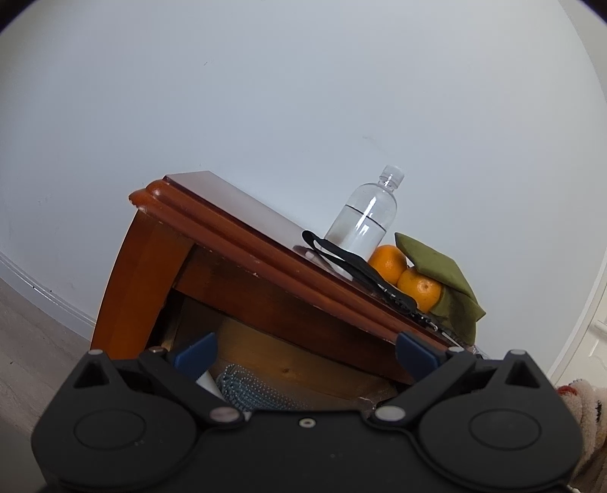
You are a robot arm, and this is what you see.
Prompt: From where the camera stands, is the surface at (x=132, y=244) or the surface at (x=325, y=430) closer? Return JSON.
Response: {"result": "surface at (x=325, y=430)"}

Prompt: So how far away from us is the surface at (x=140, y=121) in this picture in centimeters? Return JSON.
Response: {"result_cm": 46.5}

Prompt: Distance of the surface at (x=529, y=336) relative to the surface at (x=325, y=430) in centimeters? Return JSON.
Response: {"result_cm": 153.9}

